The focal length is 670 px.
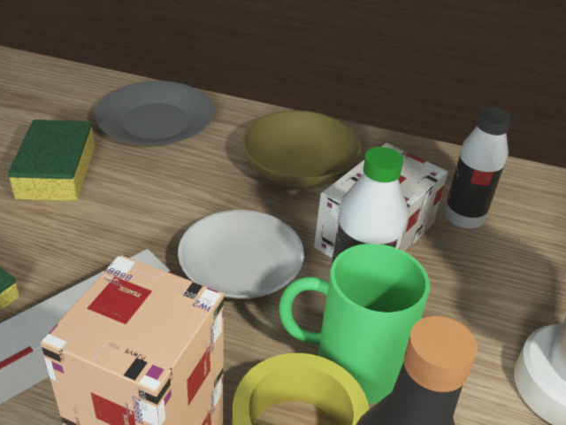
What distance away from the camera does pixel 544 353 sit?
552mm

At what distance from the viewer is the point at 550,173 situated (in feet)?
2.64

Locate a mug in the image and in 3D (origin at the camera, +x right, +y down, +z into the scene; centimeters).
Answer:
(358, 328), at (5.5, 8.4, 48.9)

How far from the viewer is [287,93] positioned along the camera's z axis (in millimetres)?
2189

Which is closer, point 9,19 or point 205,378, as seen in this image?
point 205,378

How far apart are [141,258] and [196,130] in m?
0.25

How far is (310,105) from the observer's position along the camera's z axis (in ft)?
7.02

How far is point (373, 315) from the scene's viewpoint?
47.5 cm

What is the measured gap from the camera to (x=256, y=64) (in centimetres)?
232.7

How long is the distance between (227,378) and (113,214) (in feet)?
0.79

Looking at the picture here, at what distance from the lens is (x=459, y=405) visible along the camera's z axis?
0.55m

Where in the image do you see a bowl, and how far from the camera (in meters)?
(240, 253), 0.663 meters

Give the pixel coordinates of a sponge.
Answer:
(52, 160)

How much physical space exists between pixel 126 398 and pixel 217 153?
1.578 feet

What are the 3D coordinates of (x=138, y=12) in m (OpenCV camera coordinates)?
(-0.564, -0.778, 2.586)

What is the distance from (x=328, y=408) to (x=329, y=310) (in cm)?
8.4

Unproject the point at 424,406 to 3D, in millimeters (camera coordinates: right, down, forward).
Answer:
(66, 91, 313)

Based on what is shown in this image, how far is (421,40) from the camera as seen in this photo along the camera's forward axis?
2544 mm

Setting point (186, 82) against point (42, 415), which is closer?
point (42, 415)

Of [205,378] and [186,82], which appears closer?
[205,378]
